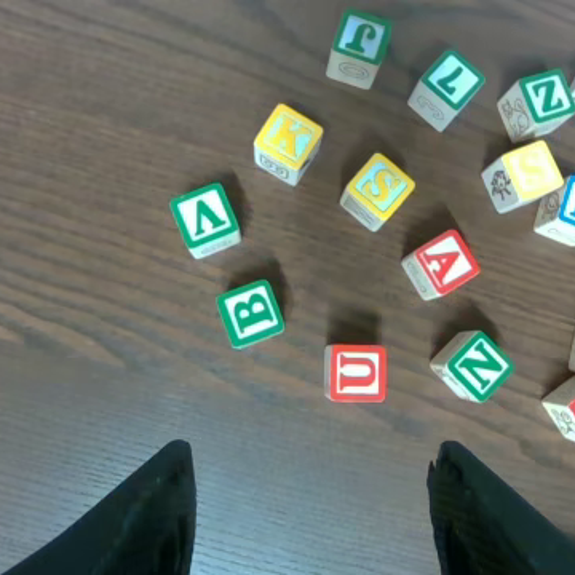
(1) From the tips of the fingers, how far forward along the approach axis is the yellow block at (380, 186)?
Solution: 220 mm ahead.
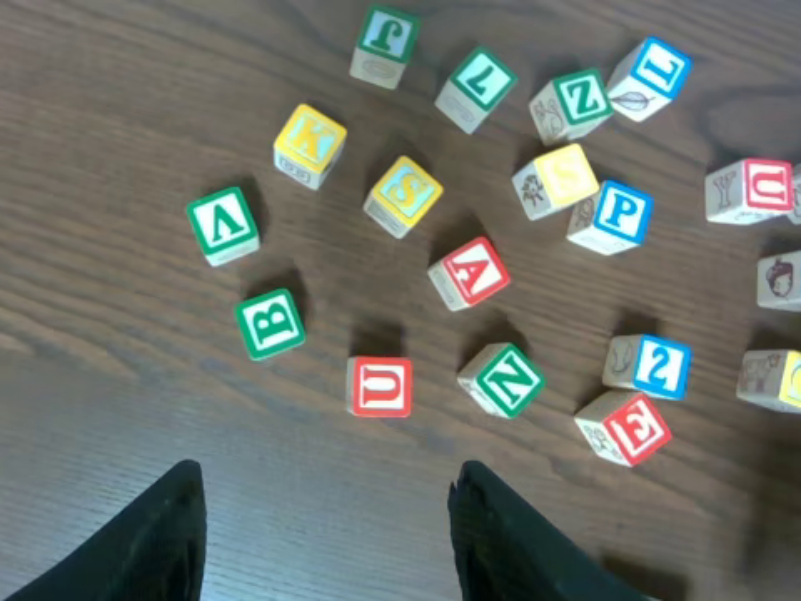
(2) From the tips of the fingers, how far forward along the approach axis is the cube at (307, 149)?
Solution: 228 mm ahead.
